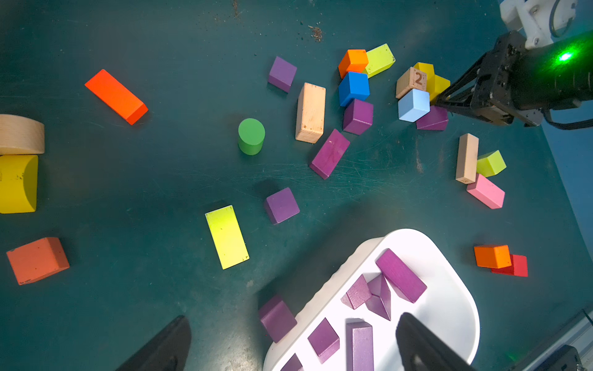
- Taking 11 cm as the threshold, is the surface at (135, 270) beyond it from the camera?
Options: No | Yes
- Yes
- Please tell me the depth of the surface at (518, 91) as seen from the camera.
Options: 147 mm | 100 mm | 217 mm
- 217 mm
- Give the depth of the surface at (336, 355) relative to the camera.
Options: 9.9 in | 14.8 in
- 9.9 in
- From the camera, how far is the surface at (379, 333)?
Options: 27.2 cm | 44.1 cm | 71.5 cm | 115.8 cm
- 27.2 cm
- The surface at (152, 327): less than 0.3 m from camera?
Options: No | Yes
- Yes
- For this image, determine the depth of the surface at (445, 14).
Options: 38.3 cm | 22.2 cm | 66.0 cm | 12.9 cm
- 38.3 cm
